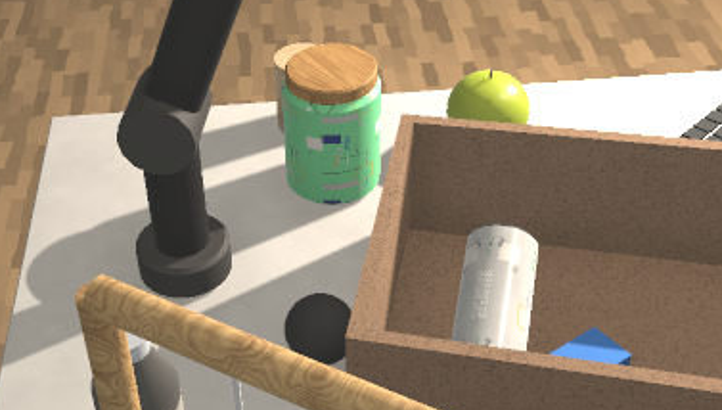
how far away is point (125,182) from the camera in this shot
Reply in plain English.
I'd estimate 1041 millimetres.

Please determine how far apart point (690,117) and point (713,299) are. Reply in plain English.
Best guess: 258 millimetres.

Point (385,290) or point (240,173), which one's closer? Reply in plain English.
The nearer one is point (385,290).

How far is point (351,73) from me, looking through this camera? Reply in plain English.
About 954 millimetres from the camera.

